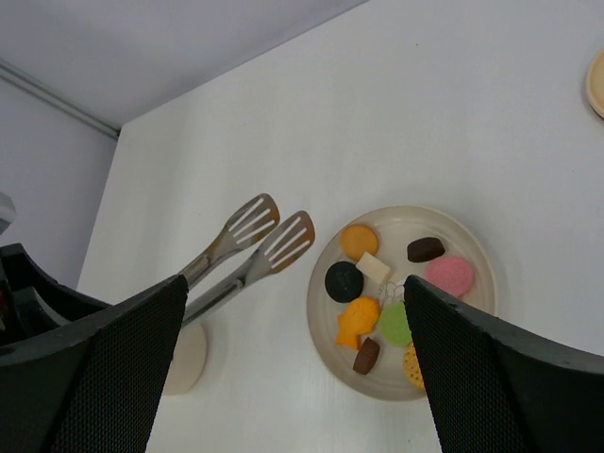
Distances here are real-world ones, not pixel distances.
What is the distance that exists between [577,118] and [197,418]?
0.553 meters

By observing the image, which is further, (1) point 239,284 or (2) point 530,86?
(2) point 530,86

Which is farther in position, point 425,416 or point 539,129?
point 539,129

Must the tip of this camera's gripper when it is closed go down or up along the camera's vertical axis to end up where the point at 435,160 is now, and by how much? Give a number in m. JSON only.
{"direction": "up", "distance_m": 0.098}

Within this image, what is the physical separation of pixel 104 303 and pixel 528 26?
50.8 centimetres

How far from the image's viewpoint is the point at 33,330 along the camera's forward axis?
194 mm

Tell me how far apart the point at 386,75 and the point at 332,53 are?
0.404 feet

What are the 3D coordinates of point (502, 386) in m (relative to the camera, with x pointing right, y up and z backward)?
(0.042, -0.033, -0.077)

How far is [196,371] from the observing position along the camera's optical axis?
1.636ft

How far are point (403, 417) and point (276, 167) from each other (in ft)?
1.218

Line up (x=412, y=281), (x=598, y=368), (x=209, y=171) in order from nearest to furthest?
1. (x=598, y=368)
2. (x=412, y=281)
3. (x=209, y=171)

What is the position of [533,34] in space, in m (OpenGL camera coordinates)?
(0.252, 0.213, -0.398)

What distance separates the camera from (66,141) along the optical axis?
2.901ft

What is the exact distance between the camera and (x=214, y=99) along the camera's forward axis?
72.9cm

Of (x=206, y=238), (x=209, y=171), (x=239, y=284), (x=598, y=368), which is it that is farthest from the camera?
(x=209, y=171)

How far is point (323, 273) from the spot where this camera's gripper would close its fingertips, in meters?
0.288

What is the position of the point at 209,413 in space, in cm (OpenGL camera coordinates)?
(-12.1, -24.0, -47.8)

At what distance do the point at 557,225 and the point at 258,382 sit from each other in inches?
14.30

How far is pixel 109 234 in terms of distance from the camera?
79.3cm

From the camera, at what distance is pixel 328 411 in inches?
15.33

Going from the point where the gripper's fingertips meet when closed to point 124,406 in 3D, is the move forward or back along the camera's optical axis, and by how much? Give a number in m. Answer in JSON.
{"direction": "back", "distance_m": 0.053}

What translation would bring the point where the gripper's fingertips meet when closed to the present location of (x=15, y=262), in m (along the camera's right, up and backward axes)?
(-0.185, -0.002, -0.091)

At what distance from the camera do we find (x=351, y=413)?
0.375 m

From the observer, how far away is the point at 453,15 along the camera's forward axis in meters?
0.468

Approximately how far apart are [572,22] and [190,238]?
0.576 metres

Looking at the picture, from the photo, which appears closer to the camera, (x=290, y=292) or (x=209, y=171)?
(x=290, y=292)

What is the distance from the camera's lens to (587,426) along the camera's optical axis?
57 mm
